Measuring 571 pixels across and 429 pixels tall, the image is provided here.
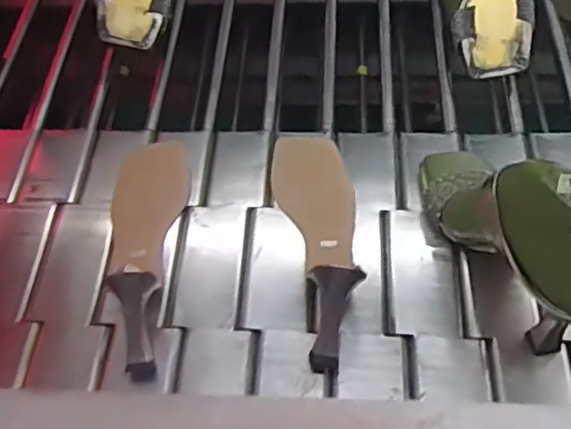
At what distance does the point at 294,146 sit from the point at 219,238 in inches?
5.01

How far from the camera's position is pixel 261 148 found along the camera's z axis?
64.7cm

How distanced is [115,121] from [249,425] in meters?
0.656

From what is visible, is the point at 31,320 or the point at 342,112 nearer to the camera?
the point at 31,320

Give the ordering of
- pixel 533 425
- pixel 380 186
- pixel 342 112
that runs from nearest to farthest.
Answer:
pixel 533 425 < pixel 380 186 < pixel 342 112

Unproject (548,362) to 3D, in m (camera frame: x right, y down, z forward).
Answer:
(0.214, 0.120, 0.520)

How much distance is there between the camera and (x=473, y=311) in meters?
0.546

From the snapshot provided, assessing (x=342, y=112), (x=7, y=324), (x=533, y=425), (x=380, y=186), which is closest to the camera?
(x=533, y=425)

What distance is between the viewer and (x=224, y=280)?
22.39 inches

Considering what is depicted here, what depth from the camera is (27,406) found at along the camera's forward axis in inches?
17.94

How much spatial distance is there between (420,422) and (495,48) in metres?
0.410

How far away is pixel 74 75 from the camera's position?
0.943 metres

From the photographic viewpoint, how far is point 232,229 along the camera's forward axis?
0.602m

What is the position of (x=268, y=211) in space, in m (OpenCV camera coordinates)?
(-0.016, -0.003, 0.607)

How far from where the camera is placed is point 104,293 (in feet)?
1.856

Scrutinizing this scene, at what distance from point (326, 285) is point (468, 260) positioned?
0.148 meters

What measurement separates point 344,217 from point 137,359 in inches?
9.13

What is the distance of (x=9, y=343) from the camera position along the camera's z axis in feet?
1.801

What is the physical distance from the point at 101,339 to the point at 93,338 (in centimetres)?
1.0

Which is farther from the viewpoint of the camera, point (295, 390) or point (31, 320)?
point (31, 320)

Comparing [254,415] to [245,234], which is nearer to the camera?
[254,415]

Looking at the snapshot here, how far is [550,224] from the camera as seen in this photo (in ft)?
1.428

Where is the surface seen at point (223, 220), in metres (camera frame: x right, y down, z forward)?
(-0.061, 0.006, 0.608)
